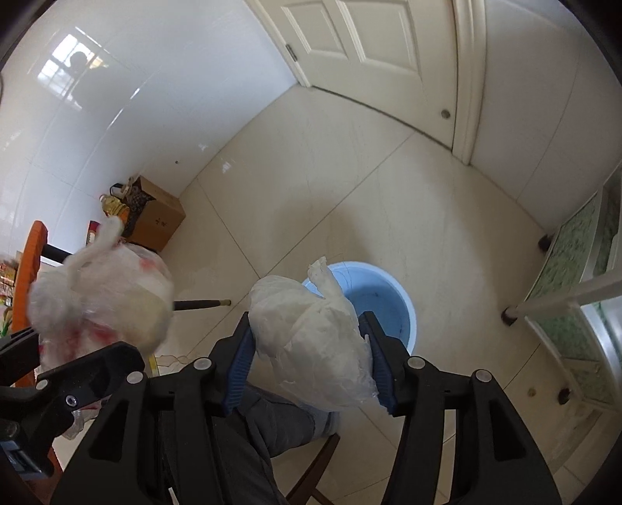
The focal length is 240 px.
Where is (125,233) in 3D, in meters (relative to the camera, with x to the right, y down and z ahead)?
(-0.850, -0.110, 0.901)

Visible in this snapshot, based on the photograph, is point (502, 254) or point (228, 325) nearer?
point (502, 254)

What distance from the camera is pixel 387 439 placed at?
0.538m

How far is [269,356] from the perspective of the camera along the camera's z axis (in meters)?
0.106

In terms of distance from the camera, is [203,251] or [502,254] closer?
[502,254]

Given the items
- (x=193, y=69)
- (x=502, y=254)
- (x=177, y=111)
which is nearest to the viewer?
(x=502, y=254)

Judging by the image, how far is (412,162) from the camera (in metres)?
0.739

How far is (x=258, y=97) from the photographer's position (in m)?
1.072

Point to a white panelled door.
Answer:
(373,43)

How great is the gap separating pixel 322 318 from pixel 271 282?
0.130 ft

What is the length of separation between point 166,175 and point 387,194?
1073 millimetres

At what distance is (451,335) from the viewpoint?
564 mm

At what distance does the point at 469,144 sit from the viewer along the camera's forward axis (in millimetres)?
563

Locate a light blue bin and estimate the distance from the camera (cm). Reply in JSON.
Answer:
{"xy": [373, 299], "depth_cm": 58.7}

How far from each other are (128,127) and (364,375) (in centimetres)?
123.3

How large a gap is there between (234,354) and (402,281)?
0.659 m

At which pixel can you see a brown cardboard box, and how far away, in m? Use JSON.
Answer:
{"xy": [159, 218], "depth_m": 1.006}

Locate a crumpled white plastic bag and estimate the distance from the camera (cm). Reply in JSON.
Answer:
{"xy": [311, 342], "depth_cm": 9.1}

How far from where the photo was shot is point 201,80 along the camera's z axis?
2.683ft

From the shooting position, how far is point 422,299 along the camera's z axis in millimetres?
628

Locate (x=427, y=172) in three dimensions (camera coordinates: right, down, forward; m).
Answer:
(0.421, -0.289, 0.709)
